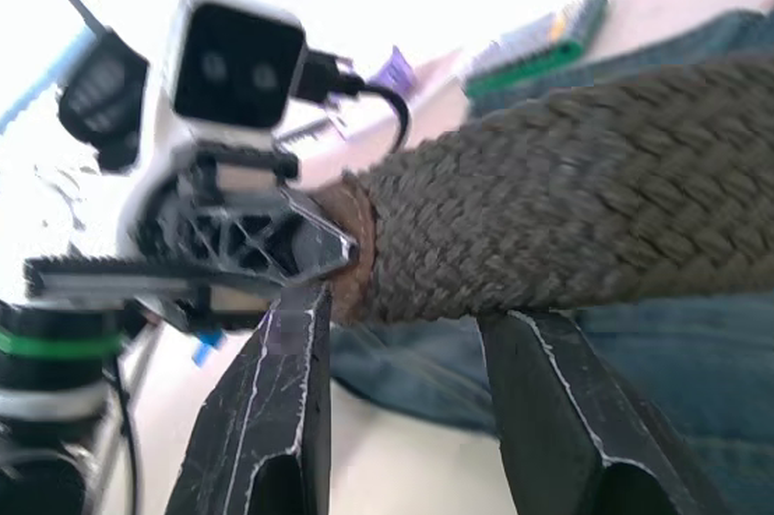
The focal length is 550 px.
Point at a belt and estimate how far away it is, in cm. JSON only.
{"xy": [595, 201], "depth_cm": 7.8}
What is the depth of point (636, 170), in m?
0.076
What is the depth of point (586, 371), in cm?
6.8
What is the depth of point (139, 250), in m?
0.200
